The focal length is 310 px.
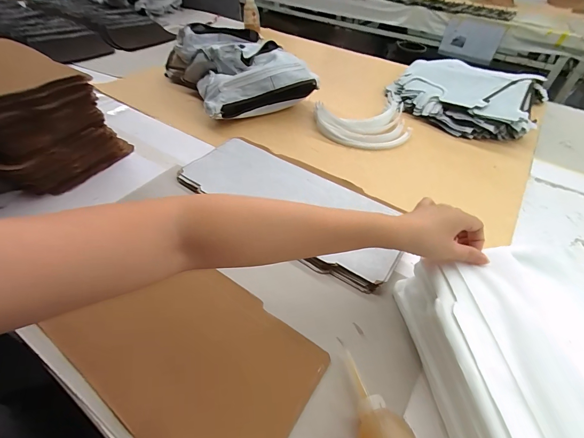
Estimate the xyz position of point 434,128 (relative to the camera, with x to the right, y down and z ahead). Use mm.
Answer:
(362, -230, 784)

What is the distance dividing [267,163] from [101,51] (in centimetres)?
76.5

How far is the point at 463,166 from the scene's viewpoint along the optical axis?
681 millimetres

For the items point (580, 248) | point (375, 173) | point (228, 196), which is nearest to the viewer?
point (228, 196)

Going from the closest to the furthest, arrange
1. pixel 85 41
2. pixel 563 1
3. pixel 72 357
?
pixel 72 357, pixel 85 41, pixel 563 1

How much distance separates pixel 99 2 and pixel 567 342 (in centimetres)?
174.2

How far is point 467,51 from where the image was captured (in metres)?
1.769

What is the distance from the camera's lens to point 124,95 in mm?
839

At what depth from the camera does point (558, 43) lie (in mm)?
1524

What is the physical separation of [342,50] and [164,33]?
0.678m

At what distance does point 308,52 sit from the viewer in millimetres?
1232

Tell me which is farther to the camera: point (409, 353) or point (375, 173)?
point (375, 173)

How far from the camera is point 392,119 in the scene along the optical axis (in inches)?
29.96

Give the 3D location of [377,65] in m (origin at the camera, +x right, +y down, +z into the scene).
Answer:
(0.281, -0.506, 1.016)

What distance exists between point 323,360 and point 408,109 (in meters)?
0.688

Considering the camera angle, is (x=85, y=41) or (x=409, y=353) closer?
(x=409, y=353)

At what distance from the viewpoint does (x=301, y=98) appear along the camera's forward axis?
0.817 m

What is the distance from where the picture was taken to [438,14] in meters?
1.707

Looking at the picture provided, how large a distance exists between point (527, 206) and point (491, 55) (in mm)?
1551

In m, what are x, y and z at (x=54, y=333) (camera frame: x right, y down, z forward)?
(-0.284, 0.137, 0.369)

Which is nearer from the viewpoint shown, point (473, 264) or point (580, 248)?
point (473, 264)

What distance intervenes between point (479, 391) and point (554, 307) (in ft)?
0.506

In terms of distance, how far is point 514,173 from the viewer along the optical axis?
0.663m
